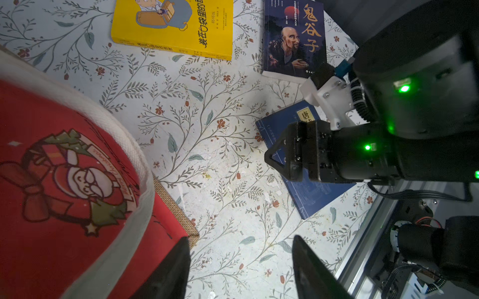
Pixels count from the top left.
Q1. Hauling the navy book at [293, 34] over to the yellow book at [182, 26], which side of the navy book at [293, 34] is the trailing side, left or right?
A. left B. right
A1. B.

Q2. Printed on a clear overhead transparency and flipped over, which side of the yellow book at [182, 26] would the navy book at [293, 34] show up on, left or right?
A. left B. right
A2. A.

